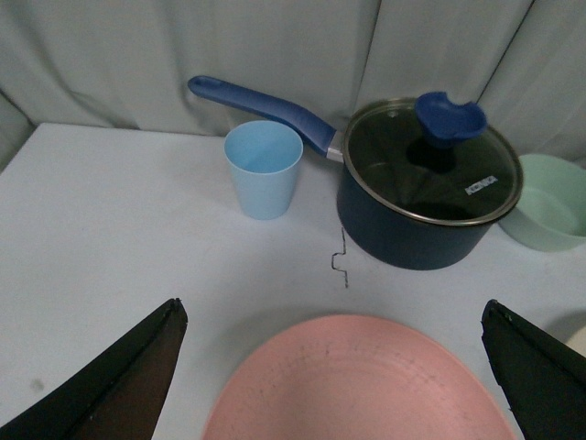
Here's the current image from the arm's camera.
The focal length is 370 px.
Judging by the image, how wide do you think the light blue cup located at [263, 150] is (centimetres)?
I'd say 7.0 centimetres.
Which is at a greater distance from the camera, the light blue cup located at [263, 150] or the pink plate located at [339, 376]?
the light blue cup
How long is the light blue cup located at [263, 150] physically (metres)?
Roughly 0.101 metres.
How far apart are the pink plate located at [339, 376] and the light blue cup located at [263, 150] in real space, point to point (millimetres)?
Approximately 235 millimetres.
